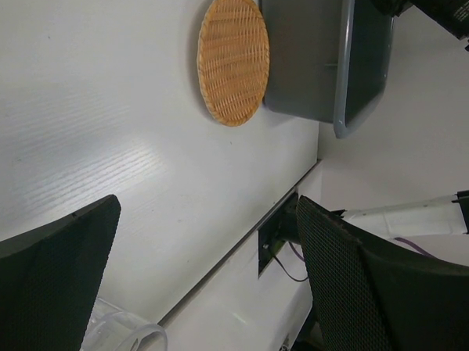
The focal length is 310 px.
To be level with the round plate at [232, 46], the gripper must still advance 32 cm.
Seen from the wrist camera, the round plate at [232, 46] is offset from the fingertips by 2 cm right.
